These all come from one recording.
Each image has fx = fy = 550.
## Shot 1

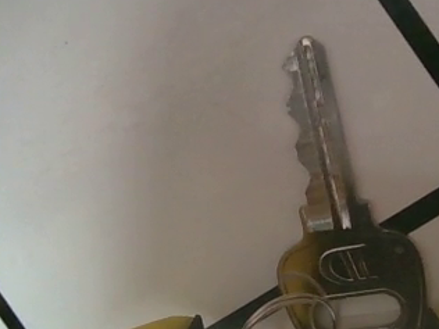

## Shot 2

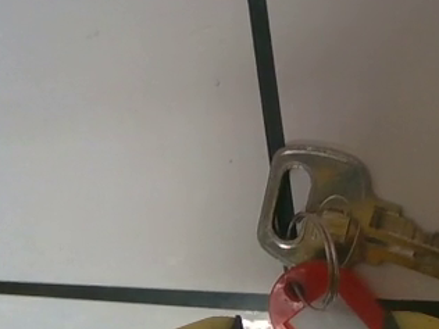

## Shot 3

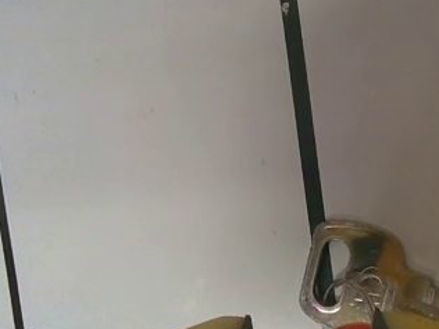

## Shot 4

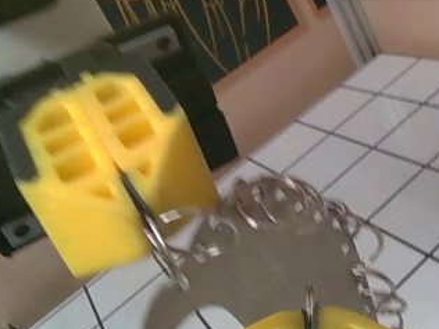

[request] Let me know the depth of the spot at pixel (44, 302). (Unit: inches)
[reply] ~33.8 in
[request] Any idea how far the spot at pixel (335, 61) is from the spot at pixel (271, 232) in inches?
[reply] ~33.1 in
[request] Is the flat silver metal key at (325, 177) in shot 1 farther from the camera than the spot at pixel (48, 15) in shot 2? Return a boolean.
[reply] False
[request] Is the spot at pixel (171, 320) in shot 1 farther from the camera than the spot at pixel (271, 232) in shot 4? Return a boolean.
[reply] False
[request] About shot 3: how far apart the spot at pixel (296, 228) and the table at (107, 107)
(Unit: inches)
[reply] ~2.3 in
